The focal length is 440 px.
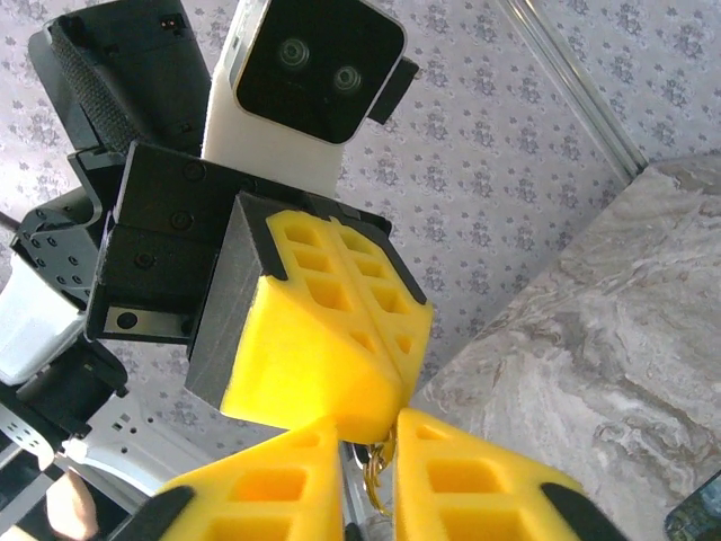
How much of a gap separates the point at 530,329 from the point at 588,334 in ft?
0.323

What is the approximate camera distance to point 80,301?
0.266 m

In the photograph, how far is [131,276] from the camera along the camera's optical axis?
13.3 cm

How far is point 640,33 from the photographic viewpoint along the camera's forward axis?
0.624 metres

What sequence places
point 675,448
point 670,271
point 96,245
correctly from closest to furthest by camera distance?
point 96,245 < point 675,448 < point 670,271

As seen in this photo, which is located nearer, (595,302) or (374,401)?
(374,401)

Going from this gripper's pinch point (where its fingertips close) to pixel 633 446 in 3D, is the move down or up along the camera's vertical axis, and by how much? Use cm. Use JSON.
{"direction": "down", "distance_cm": 12.2}

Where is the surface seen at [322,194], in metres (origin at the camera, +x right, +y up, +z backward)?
(-0.014, 0.027, -0.155)

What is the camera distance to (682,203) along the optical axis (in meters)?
0.606

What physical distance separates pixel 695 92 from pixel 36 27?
0.947 meters

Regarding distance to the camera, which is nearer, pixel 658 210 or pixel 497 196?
pixel 658 210

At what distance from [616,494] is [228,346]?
402mm

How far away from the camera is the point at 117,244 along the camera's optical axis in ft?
0.419

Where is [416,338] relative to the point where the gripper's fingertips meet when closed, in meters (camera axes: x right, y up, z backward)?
(0.012, 0.019, -0.012)

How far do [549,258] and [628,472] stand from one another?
0.499m

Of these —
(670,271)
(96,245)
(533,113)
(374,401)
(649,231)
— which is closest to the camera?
(374,401)

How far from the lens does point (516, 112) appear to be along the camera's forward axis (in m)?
0.772

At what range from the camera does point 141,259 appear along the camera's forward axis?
132 mm

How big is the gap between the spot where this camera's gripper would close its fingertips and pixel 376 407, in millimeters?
9

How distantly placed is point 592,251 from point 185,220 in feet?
2.212

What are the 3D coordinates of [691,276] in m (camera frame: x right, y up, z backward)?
(0.373, -0.006, -0.493)

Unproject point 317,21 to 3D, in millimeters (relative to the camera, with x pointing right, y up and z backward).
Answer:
(-12, 68, -120)

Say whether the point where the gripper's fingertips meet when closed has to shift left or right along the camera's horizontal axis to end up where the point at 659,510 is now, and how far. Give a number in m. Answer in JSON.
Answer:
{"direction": "right", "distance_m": 0.230}

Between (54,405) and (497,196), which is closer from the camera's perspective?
(54,405)

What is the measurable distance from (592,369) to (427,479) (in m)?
0.502

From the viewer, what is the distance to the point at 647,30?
61.6 centimetres

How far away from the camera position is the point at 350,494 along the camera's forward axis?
0.628 m
